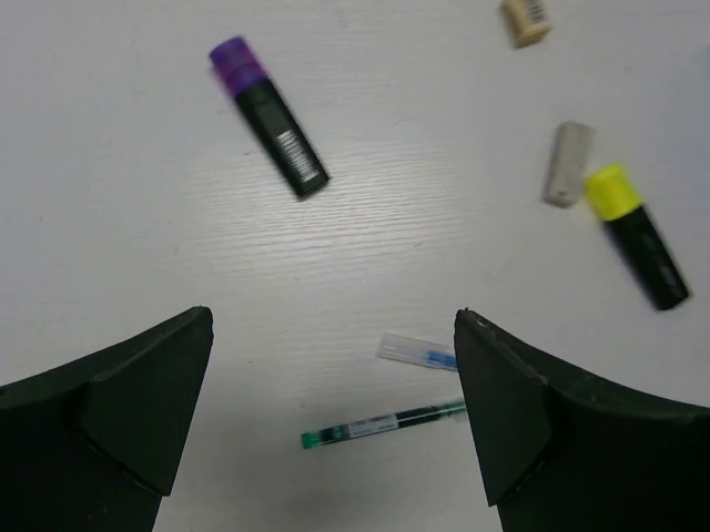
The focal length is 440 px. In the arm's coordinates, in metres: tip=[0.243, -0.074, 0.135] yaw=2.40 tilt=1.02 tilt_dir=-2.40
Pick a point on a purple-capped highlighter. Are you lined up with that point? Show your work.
Purple-capped highlighter: pixel (270, 115)
Spot straight below the gripper: (310, 322)
Gap right in the image ≈ -0.027 m
Gap up in the image ≈ 0.123 m
Image right, in the arm's axes = (cos(yaw), sin(yaw)) = (cos(2.40), sin(2.40)) = (-0.737, 0.675)
Image up, in the arm's axes = (-sin(yaw), cos(yaw)) = (-0.675, -0.737)
Move = gap right × image right + gap up × image up = -0.027 × (-0.737, 0.675) + 0.123 × (-0.675, -0.737) = (-0.063, -0.109) m
Target = tip + move = (0.243, -0.074) + (-0.063, -0.109) = (0.180, -0.183) m
Length of the move = √((-0.063)² + (-0.109)²) = 0.126 m
Lined up (within 0.02 m)? 0.126 ≥ 0.02, so no
